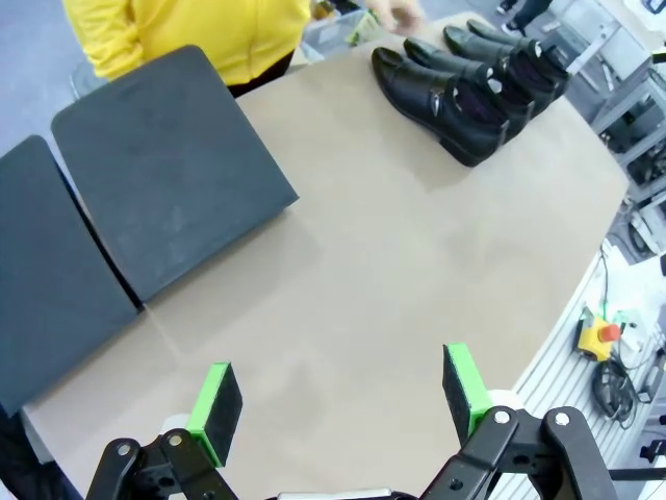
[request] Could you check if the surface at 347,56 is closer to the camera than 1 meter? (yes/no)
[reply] Yes.
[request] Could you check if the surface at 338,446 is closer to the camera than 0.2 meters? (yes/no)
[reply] No.
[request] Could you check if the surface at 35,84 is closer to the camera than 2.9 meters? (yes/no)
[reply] Yes.
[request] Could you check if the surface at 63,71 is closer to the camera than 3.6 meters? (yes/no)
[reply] Yes.
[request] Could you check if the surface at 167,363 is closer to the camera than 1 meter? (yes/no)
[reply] Yes.
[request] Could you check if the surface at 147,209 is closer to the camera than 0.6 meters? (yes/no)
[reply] Yes.
